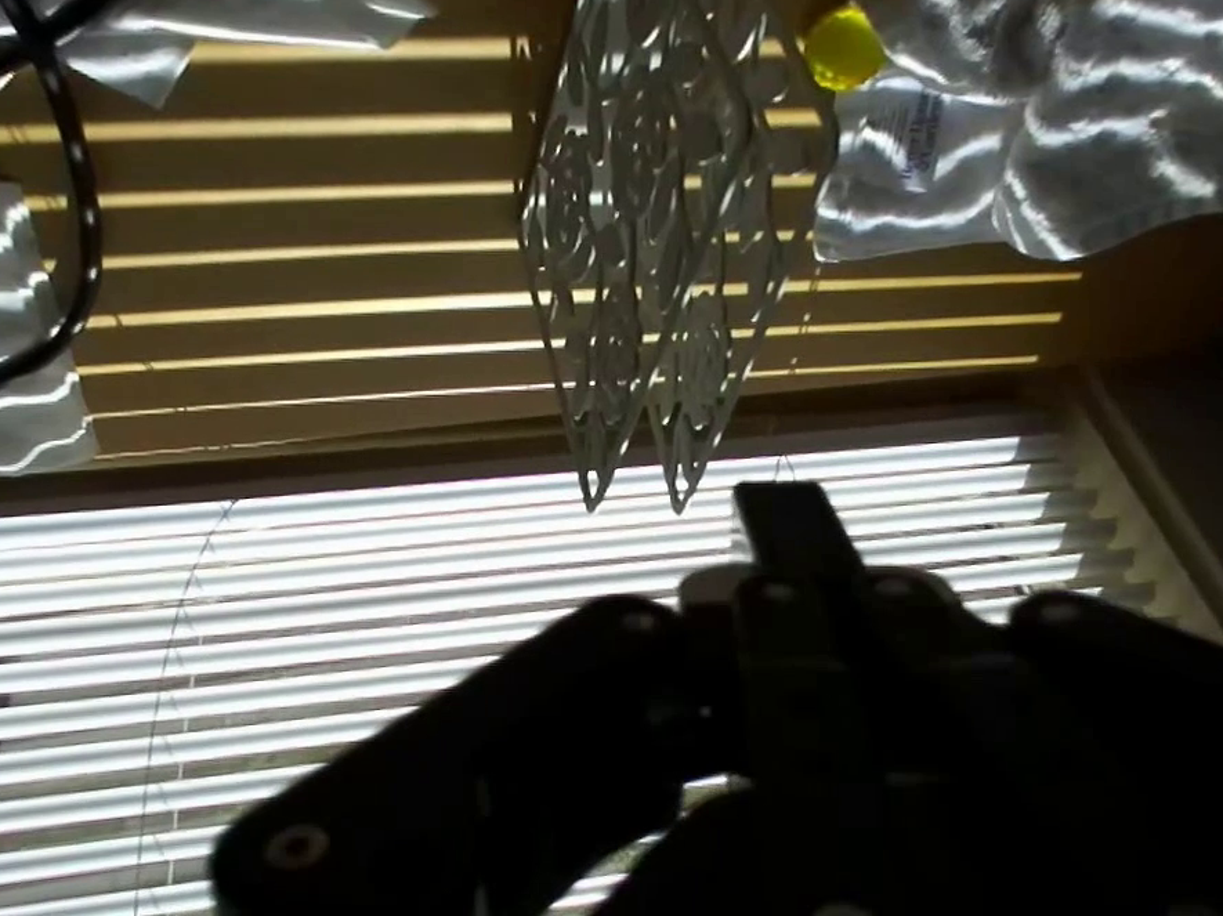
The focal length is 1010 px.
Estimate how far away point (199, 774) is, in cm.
45.5
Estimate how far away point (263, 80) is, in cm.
37.1
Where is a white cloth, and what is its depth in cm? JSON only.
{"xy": [1144, 71], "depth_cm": 38.9}
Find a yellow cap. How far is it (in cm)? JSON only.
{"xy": [845, 50], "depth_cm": 39.1}
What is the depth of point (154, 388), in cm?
47.5
